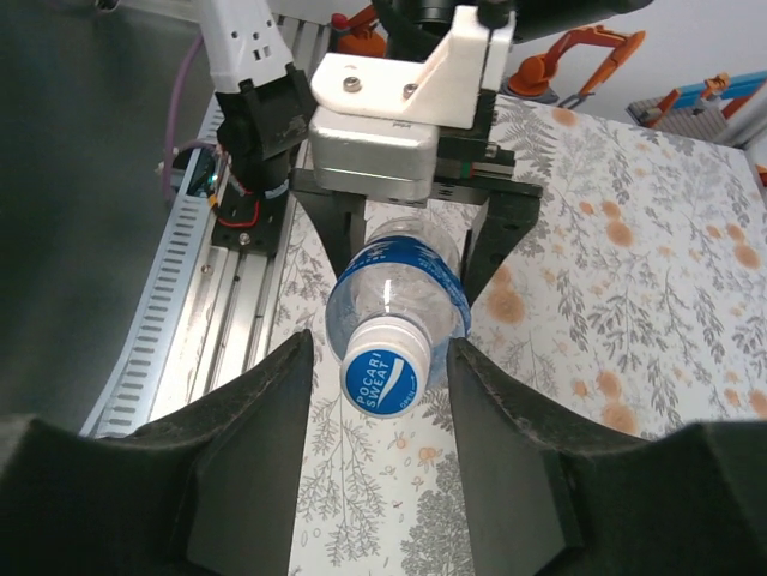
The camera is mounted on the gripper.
How far does the TCP still need to travel forward to reach the level of the bottle? I need it in centimeters. No need to be exact. Format: JSON -> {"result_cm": 4}
